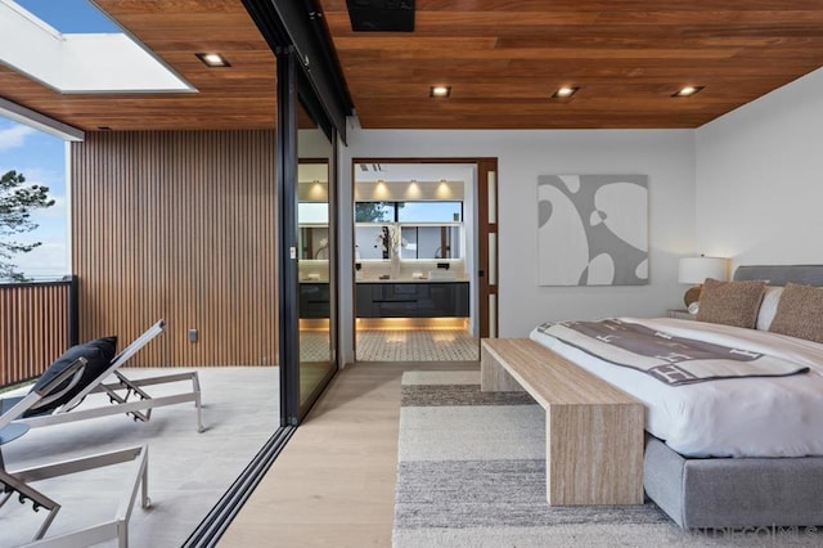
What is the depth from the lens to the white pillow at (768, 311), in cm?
301.8
